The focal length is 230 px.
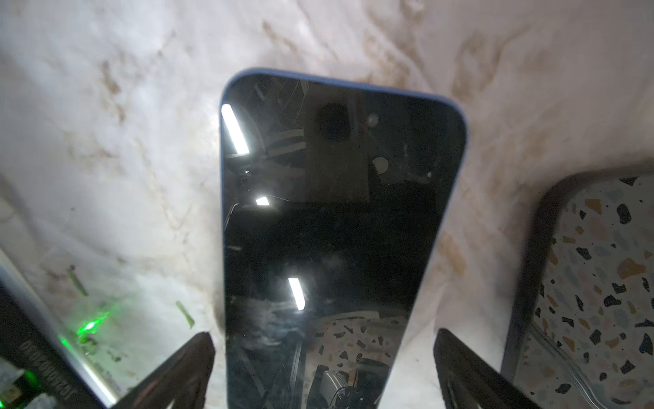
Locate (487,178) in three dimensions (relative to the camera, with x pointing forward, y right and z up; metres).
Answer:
(0.078, 0.056, 0.011)

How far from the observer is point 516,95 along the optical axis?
7.0 centimetres

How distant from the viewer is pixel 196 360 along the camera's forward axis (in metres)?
0.080

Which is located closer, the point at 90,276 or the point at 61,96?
the point at 61,96

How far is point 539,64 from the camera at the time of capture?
0.222 ft

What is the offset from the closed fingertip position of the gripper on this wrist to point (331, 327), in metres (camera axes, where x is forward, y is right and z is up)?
(-0.004, 0.003, 0.008)

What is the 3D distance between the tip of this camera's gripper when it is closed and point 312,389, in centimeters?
2.6

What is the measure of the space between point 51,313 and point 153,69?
0.365ft

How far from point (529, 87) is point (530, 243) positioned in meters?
0.050

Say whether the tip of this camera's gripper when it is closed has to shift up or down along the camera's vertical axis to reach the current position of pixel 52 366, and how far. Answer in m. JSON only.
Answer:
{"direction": "down", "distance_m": 0.018}

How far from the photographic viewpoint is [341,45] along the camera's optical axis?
6.7 centimetres

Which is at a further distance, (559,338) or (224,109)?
(559,338)

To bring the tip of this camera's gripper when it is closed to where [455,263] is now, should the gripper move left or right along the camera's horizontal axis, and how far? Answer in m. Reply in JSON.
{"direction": "right", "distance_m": 0.051}

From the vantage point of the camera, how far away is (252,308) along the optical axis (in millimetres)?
88

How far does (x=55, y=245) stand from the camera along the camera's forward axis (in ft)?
0.294

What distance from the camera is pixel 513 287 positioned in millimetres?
91

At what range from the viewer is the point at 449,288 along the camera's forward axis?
3.67 inches

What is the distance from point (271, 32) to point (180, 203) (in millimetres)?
61

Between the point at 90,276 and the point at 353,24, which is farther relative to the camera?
the point at 90,276

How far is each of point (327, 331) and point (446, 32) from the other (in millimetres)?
102

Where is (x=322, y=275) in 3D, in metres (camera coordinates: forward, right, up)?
(0.083, 0.000, -0.021)

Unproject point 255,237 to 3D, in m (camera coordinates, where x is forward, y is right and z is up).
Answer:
(0.078, -0.023, -0.008)

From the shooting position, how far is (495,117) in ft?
0.238

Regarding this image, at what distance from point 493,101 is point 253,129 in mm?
74

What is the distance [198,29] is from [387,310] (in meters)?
0.106
